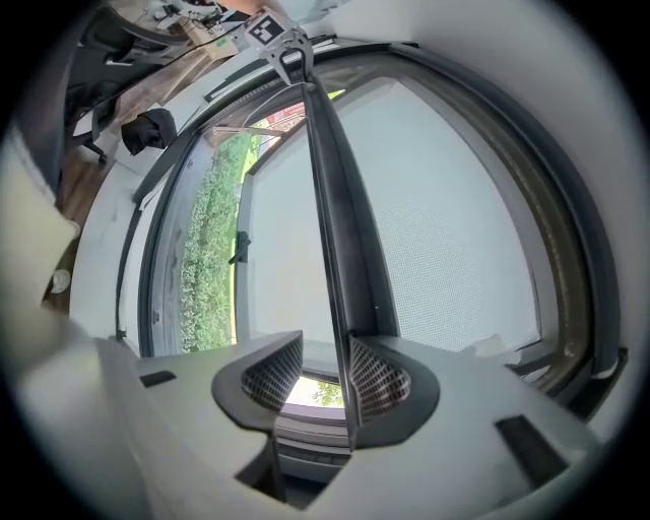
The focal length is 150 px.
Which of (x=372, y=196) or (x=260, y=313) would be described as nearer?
(x=372, y=196)

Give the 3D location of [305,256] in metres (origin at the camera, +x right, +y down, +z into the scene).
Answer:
(-0.053, 0.001, 0.395)

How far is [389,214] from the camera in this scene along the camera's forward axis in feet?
0.95

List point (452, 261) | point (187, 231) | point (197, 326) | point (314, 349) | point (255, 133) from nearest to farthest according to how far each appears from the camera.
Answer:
point (452, 261)
point (314, 349)
point (187, 231)
point (255, 133)
point (197, 326)

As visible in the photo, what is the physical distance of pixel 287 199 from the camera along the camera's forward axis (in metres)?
0.48

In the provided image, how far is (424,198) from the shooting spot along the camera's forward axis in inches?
10.01

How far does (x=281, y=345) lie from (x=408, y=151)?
0.41 metres

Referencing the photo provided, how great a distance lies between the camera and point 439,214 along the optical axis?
0.23m

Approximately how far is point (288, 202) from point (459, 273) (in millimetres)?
481

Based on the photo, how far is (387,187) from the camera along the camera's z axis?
30.0 centimetres

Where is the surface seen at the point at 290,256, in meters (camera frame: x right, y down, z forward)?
(-0.097, 0.001, 0.425)

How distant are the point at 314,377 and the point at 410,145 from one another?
553 millimetres

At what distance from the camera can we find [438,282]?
8.66 inches

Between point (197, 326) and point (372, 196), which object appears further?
point (197, 326)

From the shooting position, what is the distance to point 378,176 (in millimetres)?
315

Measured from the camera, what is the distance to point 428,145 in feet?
0.84

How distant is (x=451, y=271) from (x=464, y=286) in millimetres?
33

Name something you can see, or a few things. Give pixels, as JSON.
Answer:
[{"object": "bar", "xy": [336, 203]}]
